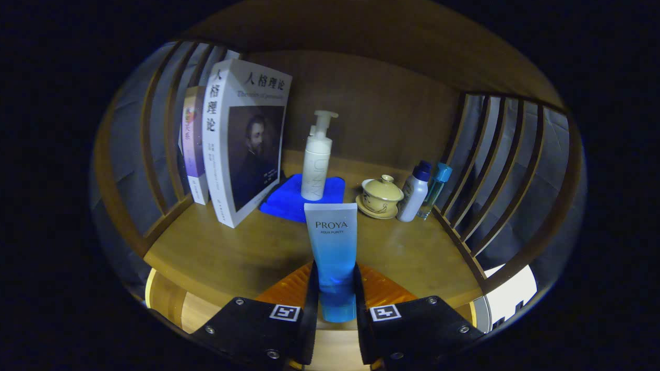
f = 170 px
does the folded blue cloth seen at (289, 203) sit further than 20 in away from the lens nope
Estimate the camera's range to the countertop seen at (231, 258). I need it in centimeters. Somewhere near 17.0 cm.
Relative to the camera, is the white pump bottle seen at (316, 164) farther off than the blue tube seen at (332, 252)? yep
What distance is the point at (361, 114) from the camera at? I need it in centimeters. Depth: 32.2 cm.
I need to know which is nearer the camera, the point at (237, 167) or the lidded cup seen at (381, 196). The point at (237, 167) is in front.
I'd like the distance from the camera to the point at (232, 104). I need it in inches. Its depth is about 5.7 in.
